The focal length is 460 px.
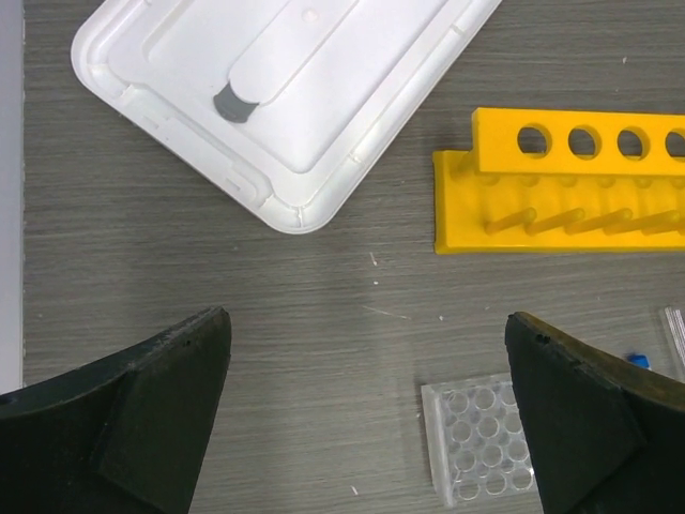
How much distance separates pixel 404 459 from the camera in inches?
13.04

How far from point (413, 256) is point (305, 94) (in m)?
0.14

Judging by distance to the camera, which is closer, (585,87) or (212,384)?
(212,384)

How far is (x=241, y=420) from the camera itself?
0.33 meters

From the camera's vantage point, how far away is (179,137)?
0.33 m

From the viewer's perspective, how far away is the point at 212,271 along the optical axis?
0.34 metres

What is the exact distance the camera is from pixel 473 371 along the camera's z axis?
340mm

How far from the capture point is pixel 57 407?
0.239 feet

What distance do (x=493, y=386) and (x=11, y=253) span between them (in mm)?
355

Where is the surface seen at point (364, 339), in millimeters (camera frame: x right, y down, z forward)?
(17, 61, 338)

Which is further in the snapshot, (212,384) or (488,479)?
(488,479)

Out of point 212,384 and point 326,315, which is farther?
point 326,315

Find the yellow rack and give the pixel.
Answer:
(606, 202)

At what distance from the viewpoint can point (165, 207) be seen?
339 mm

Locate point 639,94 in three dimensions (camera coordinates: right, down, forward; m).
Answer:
(0.248, -0.135, 0.367)

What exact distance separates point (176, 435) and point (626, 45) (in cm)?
44.0

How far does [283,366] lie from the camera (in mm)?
333

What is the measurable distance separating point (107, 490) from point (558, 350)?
9.5 centimetres
